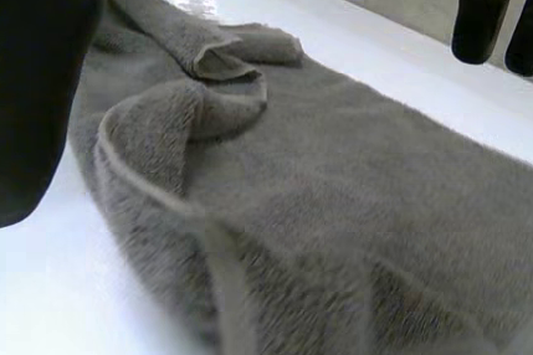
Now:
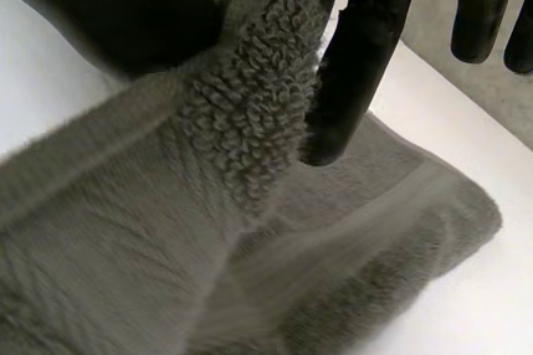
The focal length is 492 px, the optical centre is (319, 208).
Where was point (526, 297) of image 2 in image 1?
out of view
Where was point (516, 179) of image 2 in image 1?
out of view
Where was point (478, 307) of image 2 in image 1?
out of view
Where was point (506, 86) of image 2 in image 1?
out of view
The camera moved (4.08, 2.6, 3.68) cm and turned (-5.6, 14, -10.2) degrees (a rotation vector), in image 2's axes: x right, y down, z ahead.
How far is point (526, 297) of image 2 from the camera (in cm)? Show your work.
Same point in image 1: out of view, so can't triangulate
Estimated depth ~ 33.9 cm
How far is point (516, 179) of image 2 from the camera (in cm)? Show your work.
Same point in image 1: out of view, so can't triangulate
Estimated depth ~ 51.9 cm
